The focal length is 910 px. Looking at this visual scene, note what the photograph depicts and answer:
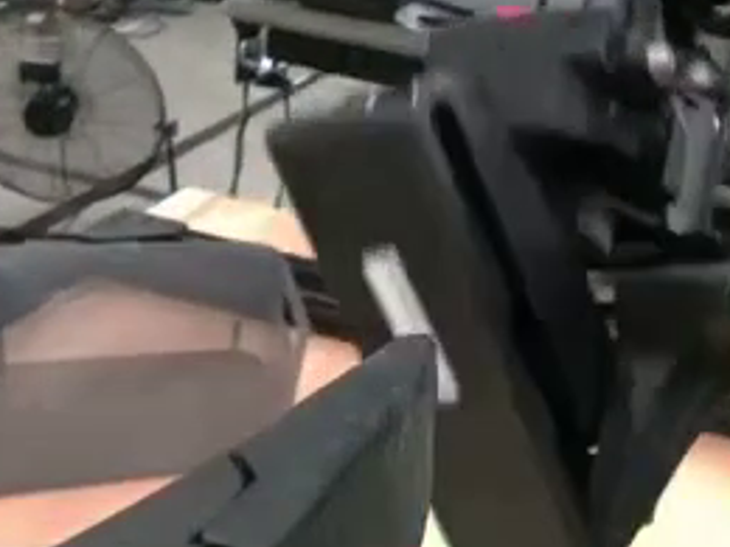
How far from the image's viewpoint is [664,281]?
0.229 metres

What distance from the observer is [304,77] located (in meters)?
1.086

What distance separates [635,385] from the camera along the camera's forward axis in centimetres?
23.2

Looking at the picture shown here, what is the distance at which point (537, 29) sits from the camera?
22.3cm

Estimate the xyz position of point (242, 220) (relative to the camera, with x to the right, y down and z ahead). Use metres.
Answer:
(-0.105, -0.049, 0.854)

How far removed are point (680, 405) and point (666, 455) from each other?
0.54 inches

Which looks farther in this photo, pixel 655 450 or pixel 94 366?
pixel 94 366

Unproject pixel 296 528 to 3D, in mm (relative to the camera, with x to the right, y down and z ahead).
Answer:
(-4, 18, 67)

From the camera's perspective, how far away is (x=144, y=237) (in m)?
0.773

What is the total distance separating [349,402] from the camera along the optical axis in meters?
0.088

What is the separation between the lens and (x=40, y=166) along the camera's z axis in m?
2.772

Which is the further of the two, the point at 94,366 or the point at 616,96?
the point at 94,366

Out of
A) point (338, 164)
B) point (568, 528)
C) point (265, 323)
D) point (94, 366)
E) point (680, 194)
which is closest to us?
point (338, 164)

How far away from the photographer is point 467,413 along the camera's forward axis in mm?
210

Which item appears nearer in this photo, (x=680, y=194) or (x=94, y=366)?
(x=680, y=194)

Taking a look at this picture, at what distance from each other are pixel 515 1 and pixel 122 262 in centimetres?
68.2

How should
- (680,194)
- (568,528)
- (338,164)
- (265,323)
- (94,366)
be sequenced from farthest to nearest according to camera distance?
(265,323)
(94,366)
(680,194)
(568,528)
(338,164)

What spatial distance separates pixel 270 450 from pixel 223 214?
31.26 inches

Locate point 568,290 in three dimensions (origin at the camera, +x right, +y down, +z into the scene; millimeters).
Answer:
(51, 4, 225)

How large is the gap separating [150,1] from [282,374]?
488.0 centimetres

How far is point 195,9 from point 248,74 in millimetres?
4224

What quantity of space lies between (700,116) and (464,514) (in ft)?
0.410

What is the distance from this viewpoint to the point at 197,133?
3450 mm
